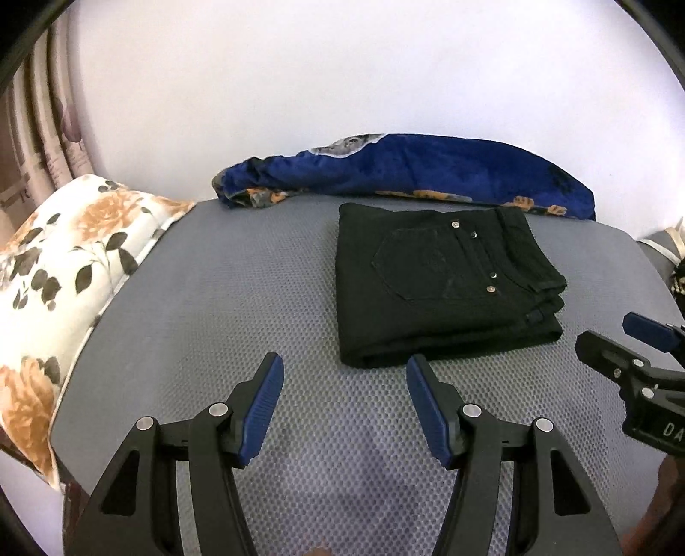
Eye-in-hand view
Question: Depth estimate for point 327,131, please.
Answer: About 457 mm.

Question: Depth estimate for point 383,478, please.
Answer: About 162 mm.

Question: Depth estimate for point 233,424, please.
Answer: About 69 mm.

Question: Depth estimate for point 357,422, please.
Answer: About 198 mm.

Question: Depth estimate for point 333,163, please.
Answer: About 401 mm.

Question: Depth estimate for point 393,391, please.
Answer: About 215 mm.

